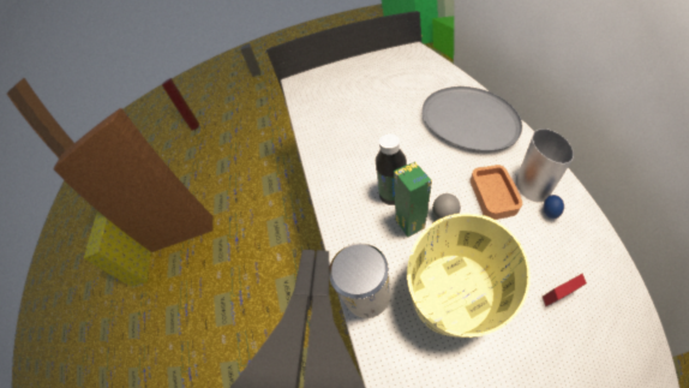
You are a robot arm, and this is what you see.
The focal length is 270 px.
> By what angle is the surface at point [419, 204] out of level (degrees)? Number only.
90
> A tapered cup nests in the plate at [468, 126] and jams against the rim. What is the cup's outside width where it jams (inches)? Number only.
10
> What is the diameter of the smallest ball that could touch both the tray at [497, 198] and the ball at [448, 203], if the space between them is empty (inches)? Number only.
2
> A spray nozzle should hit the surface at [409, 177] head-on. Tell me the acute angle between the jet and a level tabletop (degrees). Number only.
89
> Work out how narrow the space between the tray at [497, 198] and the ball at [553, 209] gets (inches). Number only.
2
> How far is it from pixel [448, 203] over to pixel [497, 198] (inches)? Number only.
5
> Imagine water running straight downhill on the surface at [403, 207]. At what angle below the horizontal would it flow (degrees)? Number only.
90
